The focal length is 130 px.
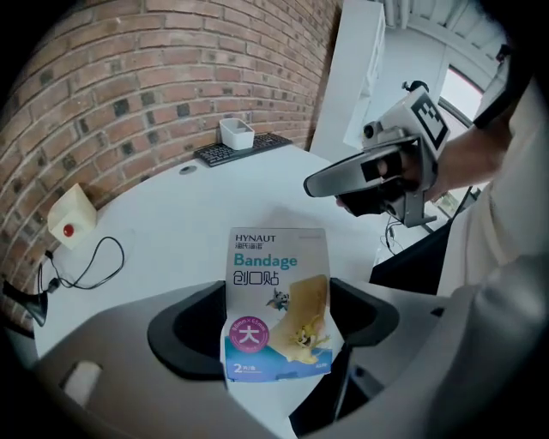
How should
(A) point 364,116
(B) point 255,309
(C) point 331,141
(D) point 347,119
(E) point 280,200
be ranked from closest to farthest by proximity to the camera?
1. (B) point 255,309
2. (E) point 280,200
3. (D) point 347,119
4. (C) point 331,141
5. (A) point 364,116

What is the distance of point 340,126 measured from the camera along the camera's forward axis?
79.0cm

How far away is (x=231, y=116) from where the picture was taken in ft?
1.395

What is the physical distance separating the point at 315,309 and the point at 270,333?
43 millimetres

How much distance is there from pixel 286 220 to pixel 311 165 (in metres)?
0.310

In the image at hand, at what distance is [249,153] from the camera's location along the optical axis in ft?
1.452

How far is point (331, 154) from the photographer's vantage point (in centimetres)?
95.6

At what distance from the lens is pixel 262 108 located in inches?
20.10

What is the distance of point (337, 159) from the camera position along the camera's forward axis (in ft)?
3.100

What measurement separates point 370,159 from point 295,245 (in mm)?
105

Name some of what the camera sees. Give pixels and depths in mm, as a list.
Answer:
- bandage packet (274, 258): 105 mm

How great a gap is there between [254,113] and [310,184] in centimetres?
59.0

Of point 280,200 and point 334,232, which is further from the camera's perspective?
point 280,200

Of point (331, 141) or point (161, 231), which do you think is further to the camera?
point (331, 141)

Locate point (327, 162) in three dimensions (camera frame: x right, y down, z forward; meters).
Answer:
(0.208, -0.233, 0.509)

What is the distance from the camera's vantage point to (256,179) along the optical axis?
0.348 m

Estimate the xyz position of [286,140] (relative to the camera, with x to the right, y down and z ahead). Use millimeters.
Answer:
(43, -385, 591)

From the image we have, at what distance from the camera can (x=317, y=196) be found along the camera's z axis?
0.140m
